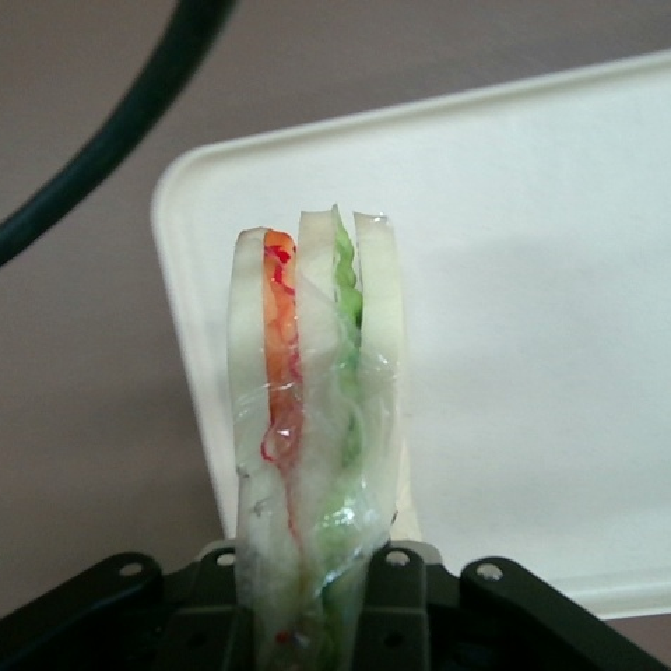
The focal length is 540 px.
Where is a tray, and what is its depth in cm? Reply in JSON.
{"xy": [594, 336], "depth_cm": 26.4}
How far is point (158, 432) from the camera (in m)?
0.293
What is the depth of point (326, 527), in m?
0.116
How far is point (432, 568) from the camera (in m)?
0.122
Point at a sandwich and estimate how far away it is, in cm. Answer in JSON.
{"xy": [315, 448], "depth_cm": 12.5}
